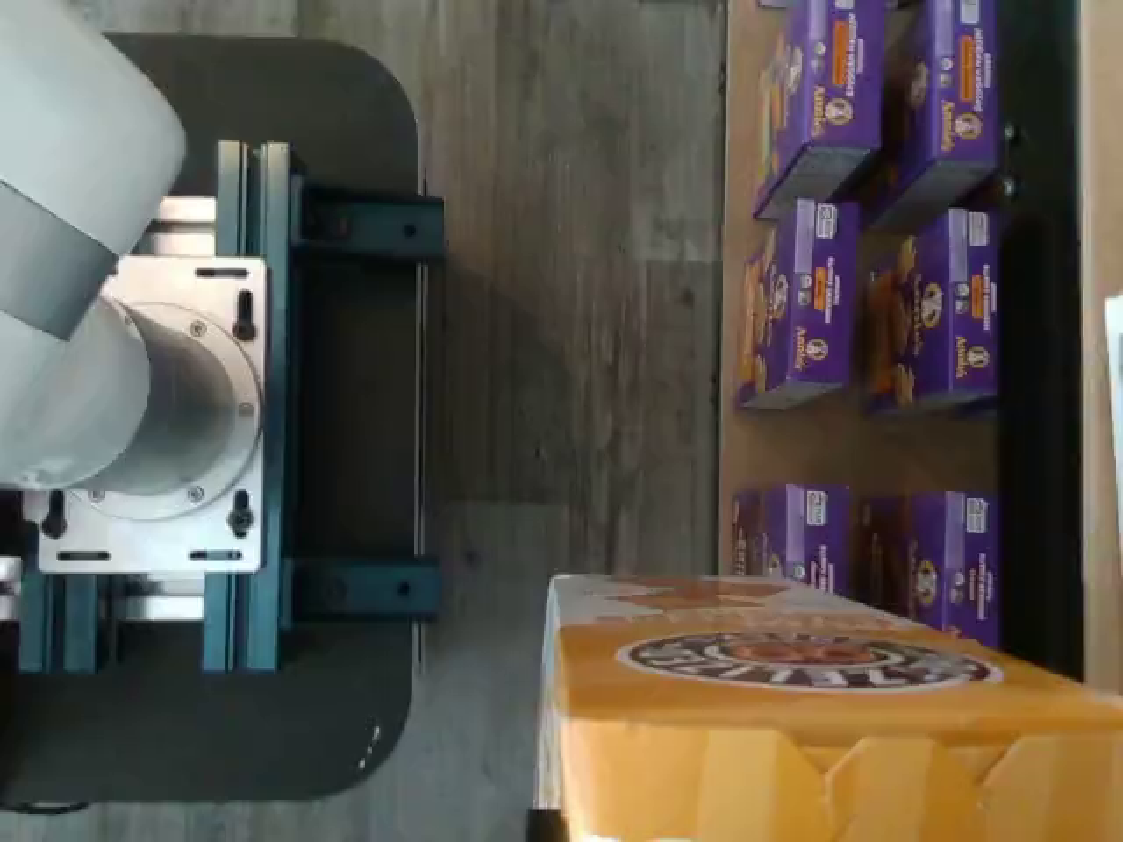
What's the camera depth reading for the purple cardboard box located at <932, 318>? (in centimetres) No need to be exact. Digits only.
83
